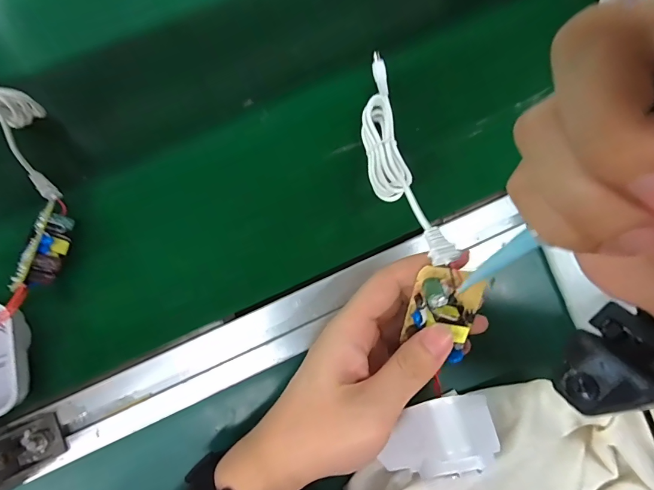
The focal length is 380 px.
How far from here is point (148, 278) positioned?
37.9 cm

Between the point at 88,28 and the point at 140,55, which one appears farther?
the point at 140,55

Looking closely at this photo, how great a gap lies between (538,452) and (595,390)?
10.9 cm

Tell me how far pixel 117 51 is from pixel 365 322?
0.596 metres

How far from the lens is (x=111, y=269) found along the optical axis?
343 millimetres

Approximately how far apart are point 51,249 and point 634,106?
30.7cm

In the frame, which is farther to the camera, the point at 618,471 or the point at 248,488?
the point at 618,471

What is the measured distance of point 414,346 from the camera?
0.204m

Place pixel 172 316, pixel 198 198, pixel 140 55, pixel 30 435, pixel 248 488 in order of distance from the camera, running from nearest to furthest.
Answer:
pixel 248 488 → pixel 30 435 → pixel 172 316 → pixel 198 198 → pixel 140 55

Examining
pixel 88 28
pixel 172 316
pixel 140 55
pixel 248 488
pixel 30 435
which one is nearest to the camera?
pixel 248 488

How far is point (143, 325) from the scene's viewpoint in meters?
0.355

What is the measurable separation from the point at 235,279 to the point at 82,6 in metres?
0.451

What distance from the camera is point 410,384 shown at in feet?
0.639

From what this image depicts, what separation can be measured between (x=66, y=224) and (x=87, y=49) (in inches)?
16.10

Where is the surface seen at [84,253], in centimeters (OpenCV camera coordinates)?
(-21.6, 0.7, 32.3)

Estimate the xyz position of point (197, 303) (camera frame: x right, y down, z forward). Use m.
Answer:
(-0.149, 0.067, 0.423)

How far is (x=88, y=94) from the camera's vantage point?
52.2 cm

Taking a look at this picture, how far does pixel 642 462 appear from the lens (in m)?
0.234

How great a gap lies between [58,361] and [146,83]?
1.577ft

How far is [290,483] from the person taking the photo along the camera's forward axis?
19.3 centimetres

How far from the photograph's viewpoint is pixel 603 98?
3.59 inches

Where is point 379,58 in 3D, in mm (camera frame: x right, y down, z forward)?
(41, -150, 308)

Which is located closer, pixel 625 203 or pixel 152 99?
pixel 625 203
